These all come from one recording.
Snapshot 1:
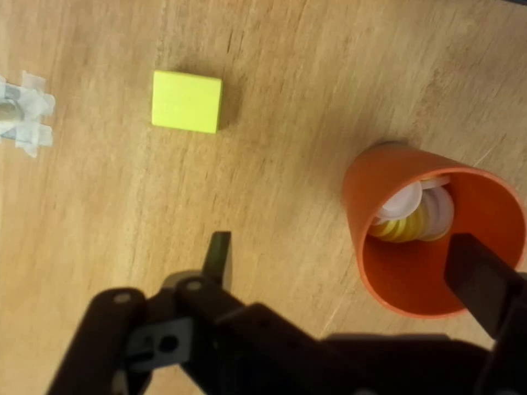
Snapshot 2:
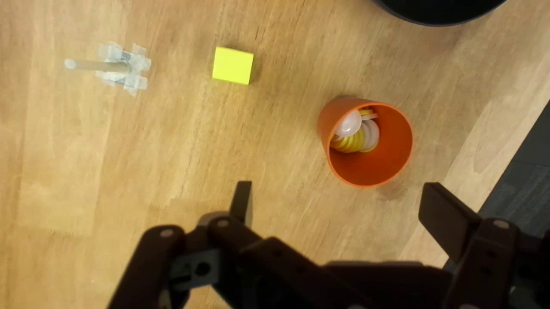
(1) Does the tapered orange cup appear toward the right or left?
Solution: right
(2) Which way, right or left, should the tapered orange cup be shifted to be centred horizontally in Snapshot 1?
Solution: left
